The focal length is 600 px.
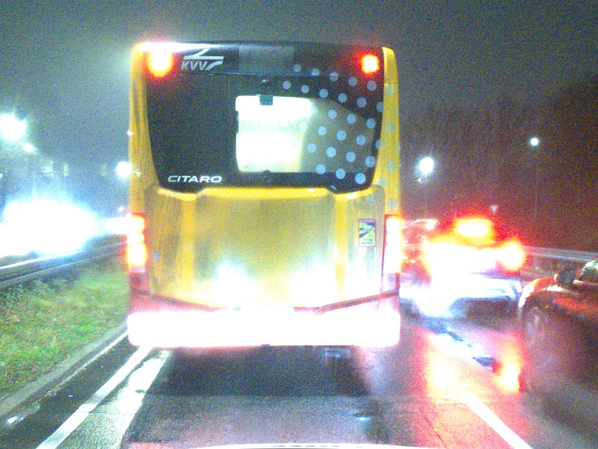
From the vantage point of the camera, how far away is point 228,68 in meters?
5.33

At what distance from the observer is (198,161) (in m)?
5.31

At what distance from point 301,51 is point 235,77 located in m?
0.65

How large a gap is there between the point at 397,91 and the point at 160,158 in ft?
7.20

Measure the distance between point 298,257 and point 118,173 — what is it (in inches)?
67.2

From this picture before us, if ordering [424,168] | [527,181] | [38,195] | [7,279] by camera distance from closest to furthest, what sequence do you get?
1. [424,168]
2. [7,279]
3. [527,181]
4. [38,195]

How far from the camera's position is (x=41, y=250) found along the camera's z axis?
12.1 metres

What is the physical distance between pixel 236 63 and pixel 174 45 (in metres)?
0.59

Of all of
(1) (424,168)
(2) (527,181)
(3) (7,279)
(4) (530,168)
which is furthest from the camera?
(2) (527,181)

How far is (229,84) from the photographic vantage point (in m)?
5.36

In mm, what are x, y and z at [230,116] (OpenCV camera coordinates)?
(-602, -904, 5317)

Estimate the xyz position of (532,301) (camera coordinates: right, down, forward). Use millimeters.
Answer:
(2696, 842, 7049)

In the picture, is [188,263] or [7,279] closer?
[188,263]

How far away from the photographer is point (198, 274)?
529 cm

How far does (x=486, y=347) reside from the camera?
7601 mm

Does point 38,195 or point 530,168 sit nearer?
point 530,168

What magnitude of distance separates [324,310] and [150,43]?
274 cm

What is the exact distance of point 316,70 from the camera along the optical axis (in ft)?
17.6

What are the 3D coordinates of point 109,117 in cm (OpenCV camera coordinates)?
(-167, -90, 528)

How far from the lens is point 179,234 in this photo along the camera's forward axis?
17.4 feet

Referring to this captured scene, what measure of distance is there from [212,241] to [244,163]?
0.72m

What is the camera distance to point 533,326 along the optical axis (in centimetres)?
688

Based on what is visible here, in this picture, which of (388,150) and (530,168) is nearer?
(388,150)
